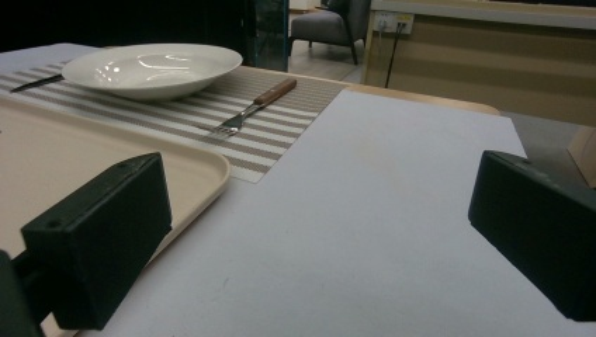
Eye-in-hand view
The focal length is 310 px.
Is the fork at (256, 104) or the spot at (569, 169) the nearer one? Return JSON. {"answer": "fork at (256, 104)"}
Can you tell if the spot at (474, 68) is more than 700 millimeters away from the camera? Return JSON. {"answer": true}
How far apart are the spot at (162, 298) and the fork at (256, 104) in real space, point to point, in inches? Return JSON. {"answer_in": 10.1}
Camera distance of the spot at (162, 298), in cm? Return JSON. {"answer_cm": 15.6}
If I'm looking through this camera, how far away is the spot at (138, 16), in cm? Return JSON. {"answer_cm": 114.7}
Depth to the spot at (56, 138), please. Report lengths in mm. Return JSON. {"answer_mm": 283}
